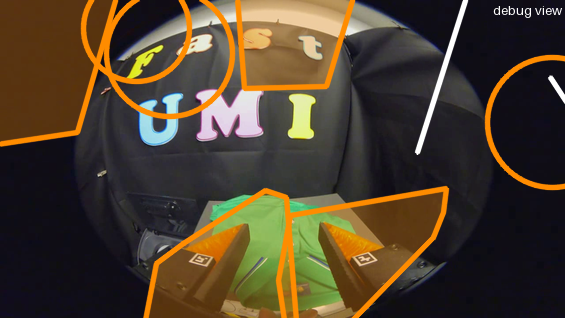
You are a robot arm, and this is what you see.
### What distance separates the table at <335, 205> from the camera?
around 355 millimetres

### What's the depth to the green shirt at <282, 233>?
around 235 millimetres

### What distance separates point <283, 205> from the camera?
around 303 millimetres

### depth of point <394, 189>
around 602 millimetres

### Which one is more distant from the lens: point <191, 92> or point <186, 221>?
point <191, 92>

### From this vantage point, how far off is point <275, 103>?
around 723 millimetres

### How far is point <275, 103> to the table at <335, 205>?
around 655 millimetres

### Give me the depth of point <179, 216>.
around 354 millimetres

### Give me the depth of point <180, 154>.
around 632 millimetres

